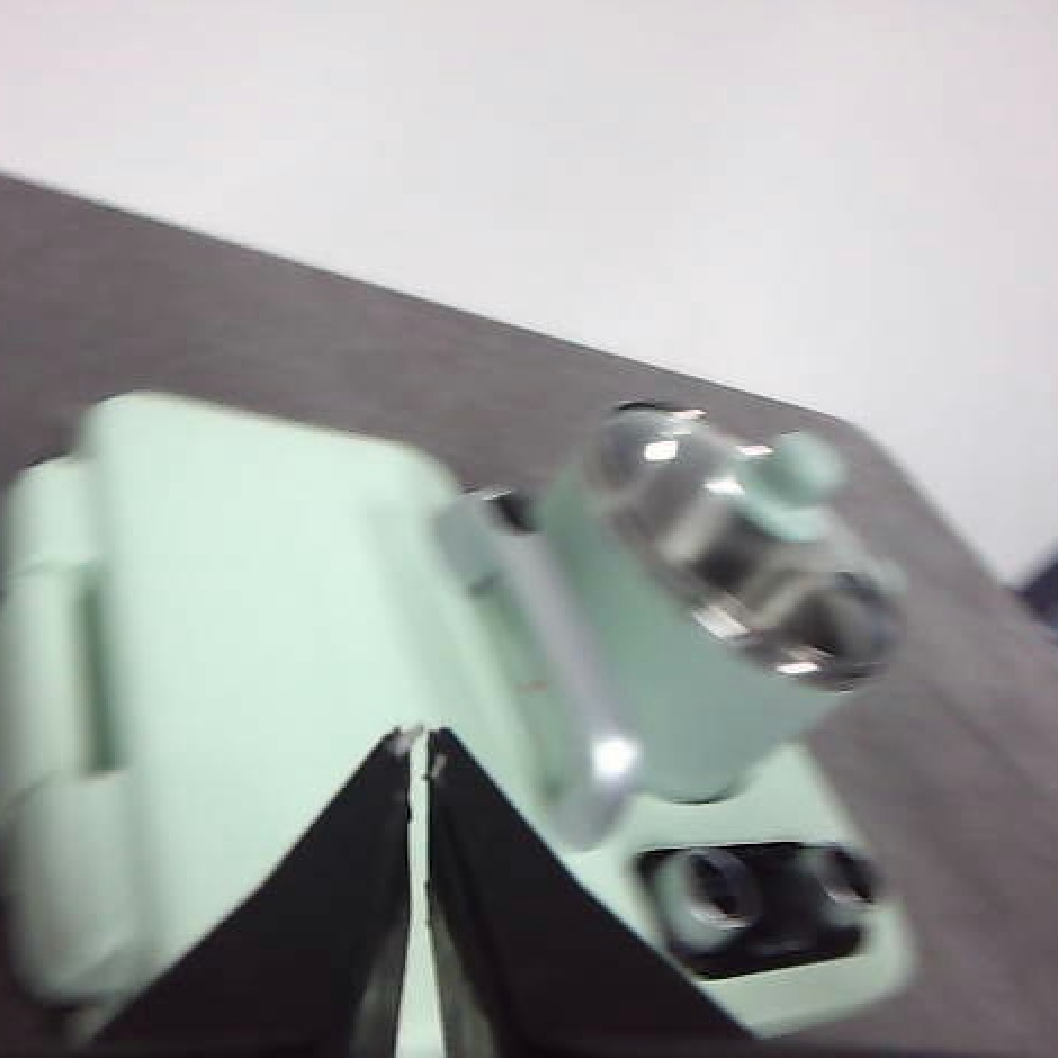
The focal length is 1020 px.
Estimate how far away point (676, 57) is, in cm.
72.6
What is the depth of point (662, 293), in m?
0.888
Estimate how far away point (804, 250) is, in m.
0.902
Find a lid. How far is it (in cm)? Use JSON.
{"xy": [725, 516], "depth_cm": 42.2}
